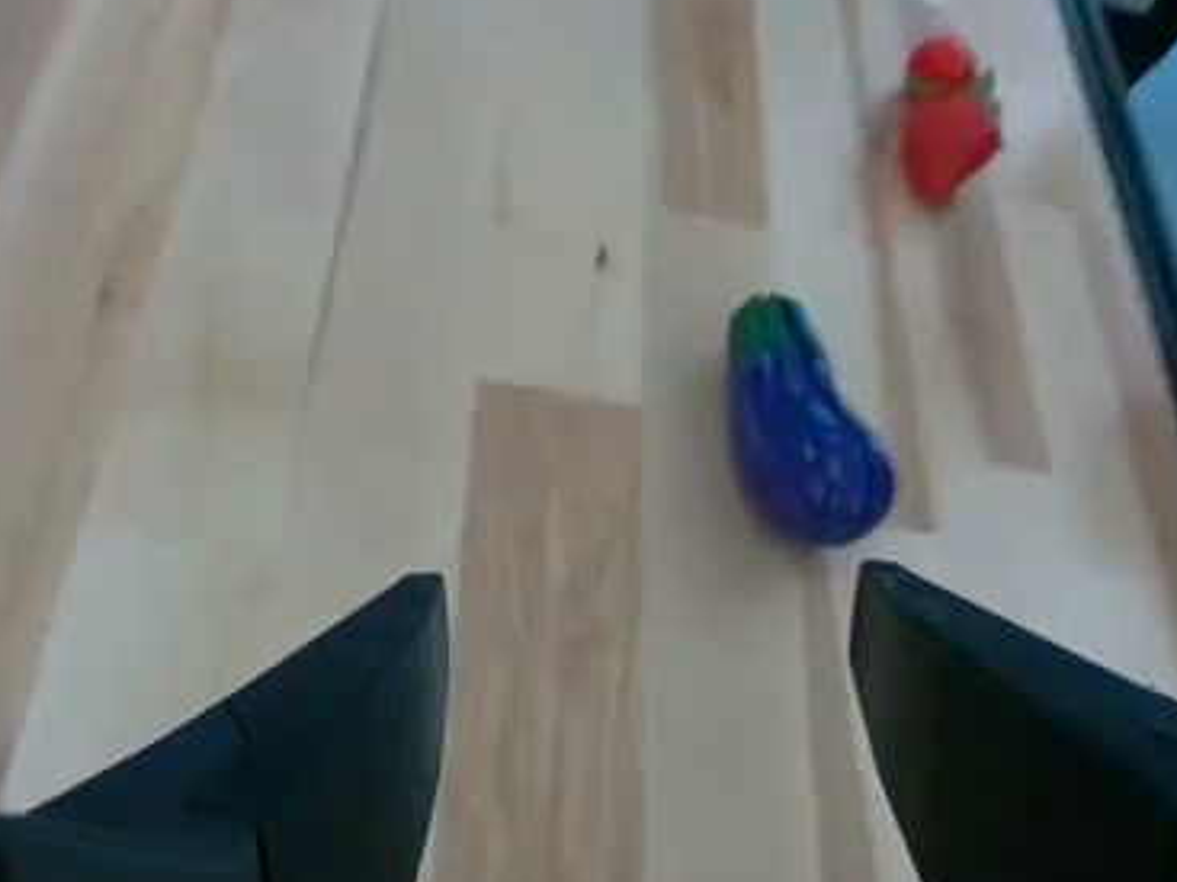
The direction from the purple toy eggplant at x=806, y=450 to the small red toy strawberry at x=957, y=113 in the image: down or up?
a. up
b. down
a
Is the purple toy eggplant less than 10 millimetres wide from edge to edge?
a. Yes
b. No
b
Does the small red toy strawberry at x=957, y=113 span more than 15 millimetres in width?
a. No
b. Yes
b
